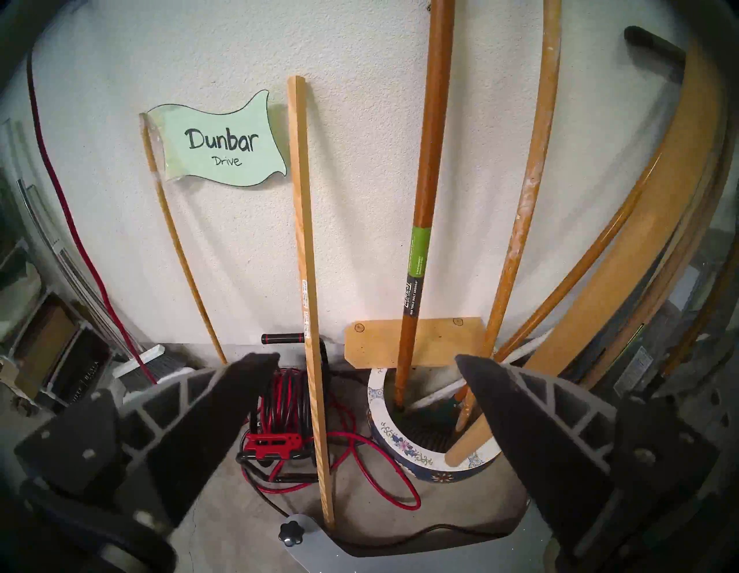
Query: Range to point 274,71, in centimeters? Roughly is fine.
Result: 38 centimeters
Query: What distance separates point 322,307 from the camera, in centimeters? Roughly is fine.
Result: 74 centimeters
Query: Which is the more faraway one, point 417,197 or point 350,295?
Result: point 350,295
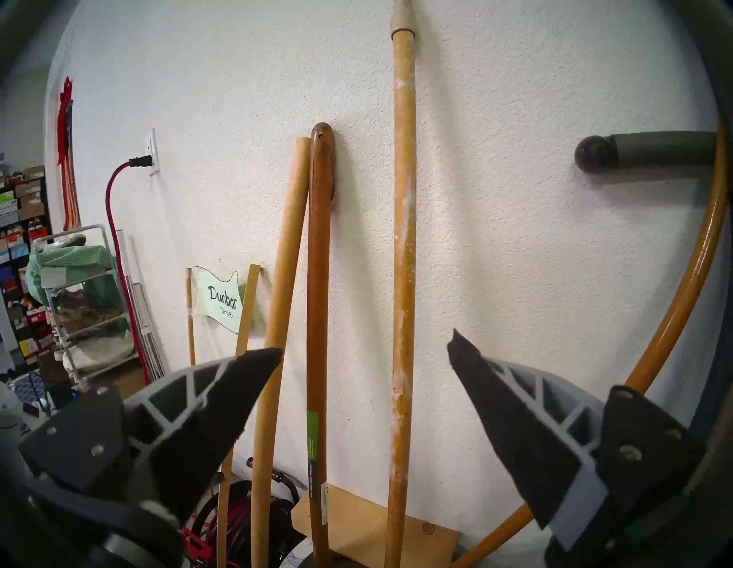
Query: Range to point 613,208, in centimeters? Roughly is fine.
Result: 26 centimeters
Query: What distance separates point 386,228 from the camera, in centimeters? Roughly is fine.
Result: 40 centimeters
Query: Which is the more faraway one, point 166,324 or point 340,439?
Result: point 166,324
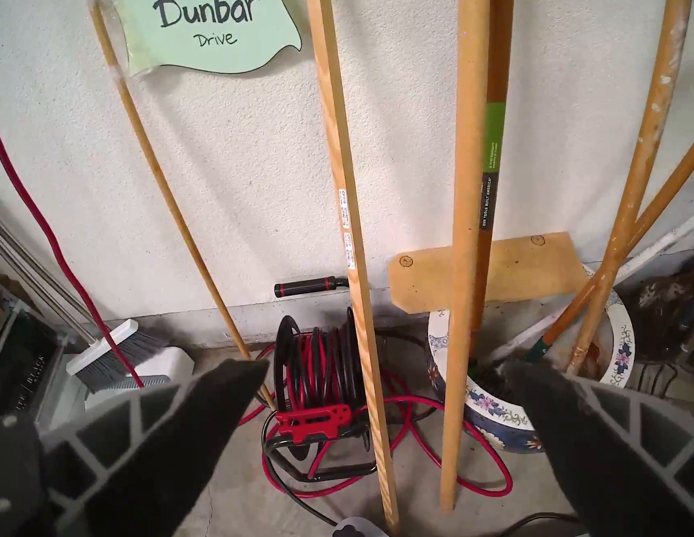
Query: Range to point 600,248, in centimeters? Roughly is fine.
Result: 81 centimeters
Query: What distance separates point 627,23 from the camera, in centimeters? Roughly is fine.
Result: 45 centimeters
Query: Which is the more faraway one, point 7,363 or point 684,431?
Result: point 7,363
